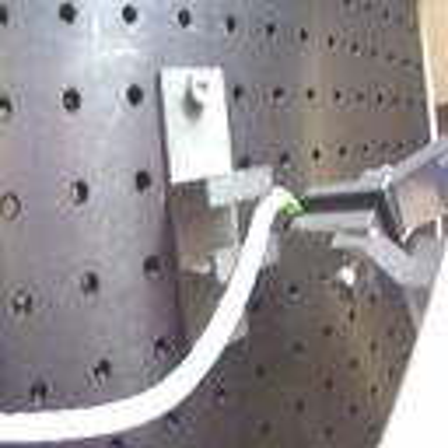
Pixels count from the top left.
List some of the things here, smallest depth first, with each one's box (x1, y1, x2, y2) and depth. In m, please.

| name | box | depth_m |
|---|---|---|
| silver metal bracket | [161, 66, 273, 346] | 0.118 |
| metal screw | [189, 74, 210, 108] | 0.139 |

